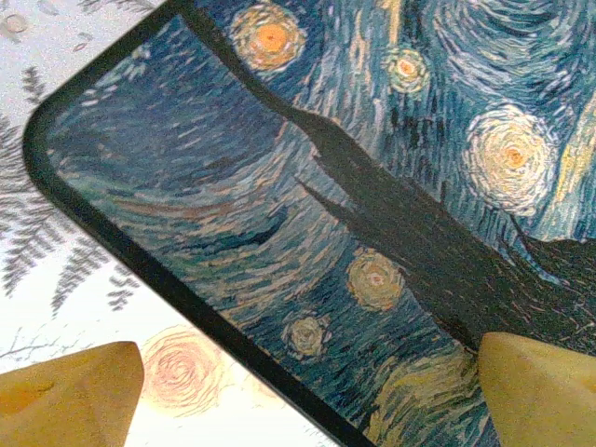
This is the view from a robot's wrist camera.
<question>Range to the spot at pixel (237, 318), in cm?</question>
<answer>about 15.6 cm</answer>
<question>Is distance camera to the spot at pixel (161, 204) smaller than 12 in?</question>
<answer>yes</answer>
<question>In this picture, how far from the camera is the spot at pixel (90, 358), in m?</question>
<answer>about 0.080 m</answer>
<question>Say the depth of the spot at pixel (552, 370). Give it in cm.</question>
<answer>about 7.1 cm</answer>
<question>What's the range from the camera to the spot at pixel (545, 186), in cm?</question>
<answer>about 17.8 cm</answer>
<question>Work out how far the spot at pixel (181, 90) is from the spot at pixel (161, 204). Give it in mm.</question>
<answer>about 52 mm</answer>
